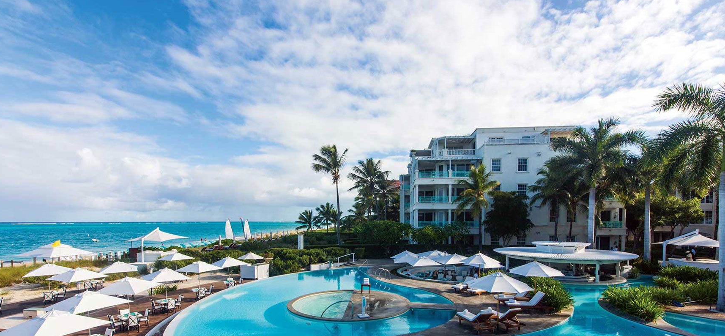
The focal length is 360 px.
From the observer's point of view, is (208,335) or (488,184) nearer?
(208,335)

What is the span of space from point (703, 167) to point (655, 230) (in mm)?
30068

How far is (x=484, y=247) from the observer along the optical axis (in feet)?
110

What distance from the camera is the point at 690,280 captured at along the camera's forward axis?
1866 centimetres

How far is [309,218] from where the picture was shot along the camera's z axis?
2727 inches

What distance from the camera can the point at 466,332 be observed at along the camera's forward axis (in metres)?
12.5

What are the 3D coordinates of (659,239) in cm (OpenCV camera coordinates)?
(3320, 794, 3990)

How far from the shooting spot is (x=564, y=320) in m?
13.6

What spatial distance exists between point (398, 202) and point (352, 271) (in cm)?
3163

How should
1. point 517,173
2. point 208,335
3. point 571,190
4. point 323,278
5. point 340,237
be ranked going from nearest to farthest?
1. point 208,335
2. point 323,278
3. point 571,190
4. point 517,173
5. point 340,237

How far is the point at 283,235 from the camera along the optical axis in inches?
2220

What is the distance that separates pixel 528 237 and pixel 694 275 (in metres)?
17.1

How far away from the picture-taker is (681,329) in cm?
1261

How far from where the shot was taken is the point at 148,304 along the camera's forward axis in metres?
16.4

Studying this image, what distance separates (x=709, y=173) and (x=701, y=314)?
5616mm

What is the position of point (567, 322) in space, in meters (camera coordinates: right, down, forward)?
(7.87, 5.93, 13.75)

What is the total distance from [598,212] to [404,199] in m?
23.2

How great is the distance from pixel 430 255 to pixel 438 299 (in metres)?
5.26

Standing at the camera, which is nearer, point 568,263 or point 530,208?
point 568,263

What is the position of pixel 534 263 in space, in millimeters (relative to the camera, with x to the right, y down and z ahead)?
(7419, 4148, 15508)

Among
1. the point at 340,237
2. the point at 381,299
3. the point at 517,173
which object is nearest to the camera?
the point at 381,299

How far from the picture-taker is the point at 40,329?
351 inches

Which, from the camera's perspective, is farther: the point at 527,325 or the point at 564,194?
the point at 564,194
